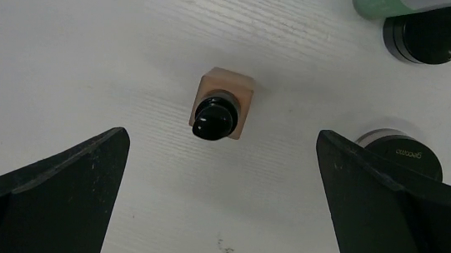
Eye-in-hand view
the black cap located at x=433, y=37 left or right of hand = right
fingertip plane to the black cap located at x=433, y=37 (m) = 0.081
